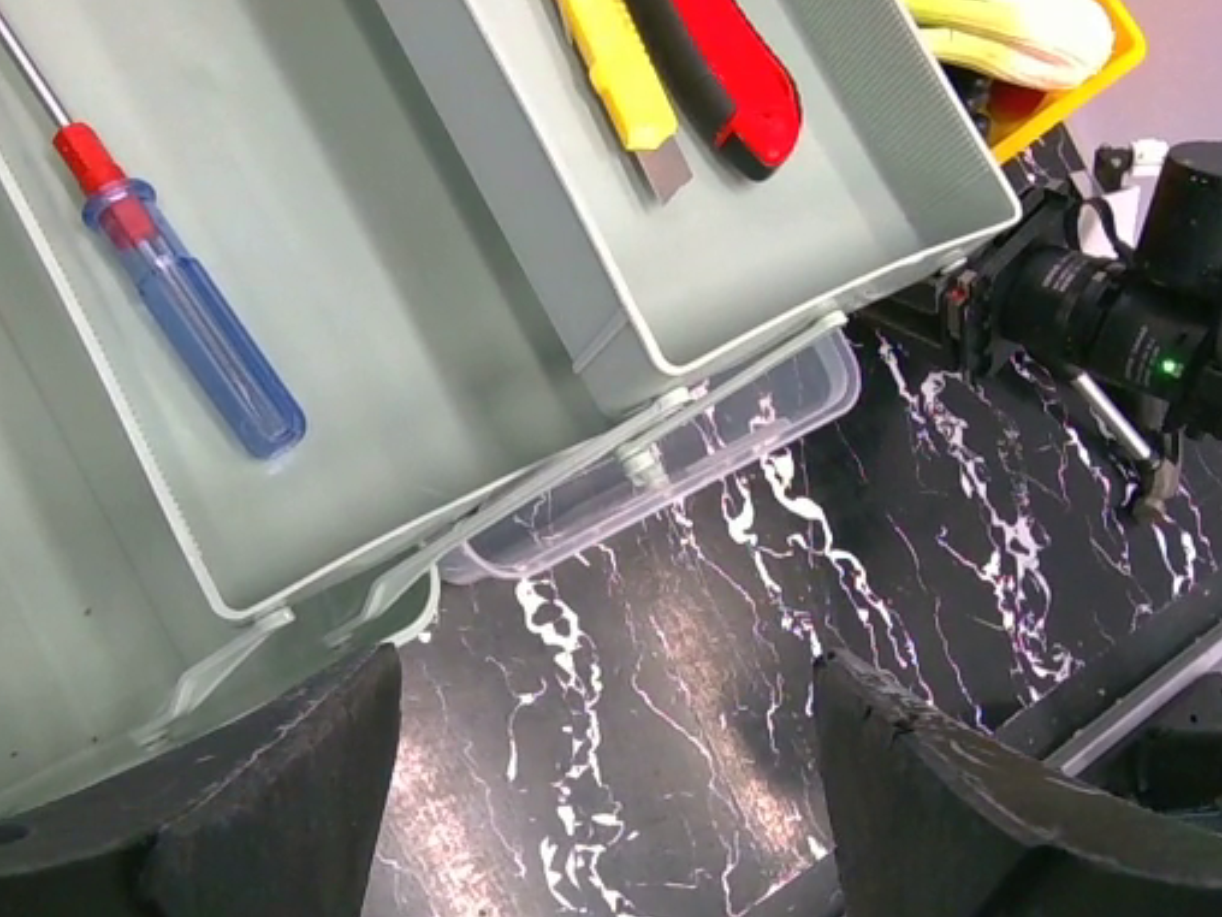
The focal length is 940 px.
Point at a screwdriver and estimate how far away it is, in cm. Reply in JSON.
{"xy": [174, 285], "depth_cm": 29.4}
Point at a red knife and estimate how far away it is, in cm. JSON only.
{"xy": [732, 85], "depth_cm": 31.4}
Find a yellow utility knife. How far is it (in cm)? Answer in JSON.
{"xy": [607, 42], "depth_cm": 30.7}
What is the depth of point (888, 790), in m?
0.109
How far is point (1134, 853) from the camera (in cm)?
7.0
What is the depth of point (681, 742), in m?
0.486
